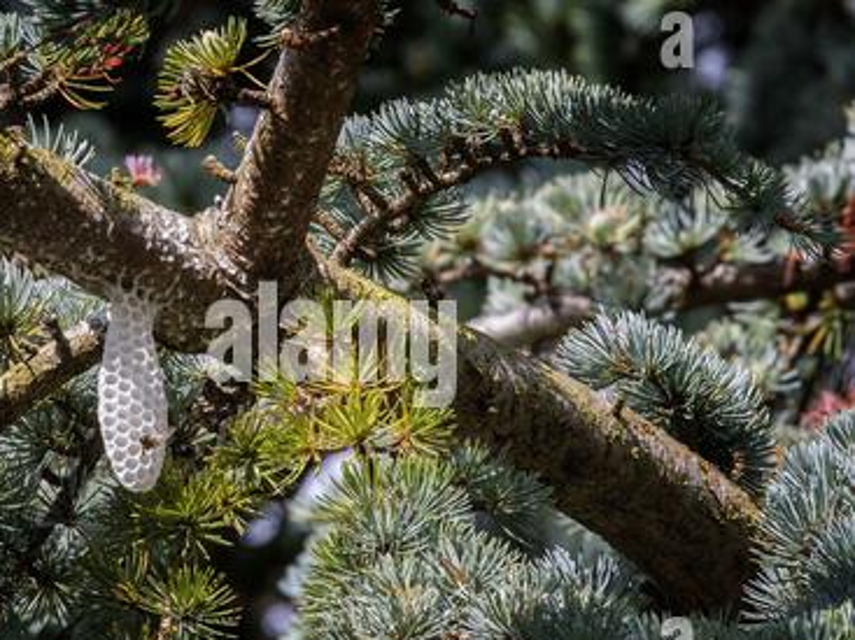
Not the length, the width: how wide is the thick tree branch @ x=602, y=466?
~1.8 in
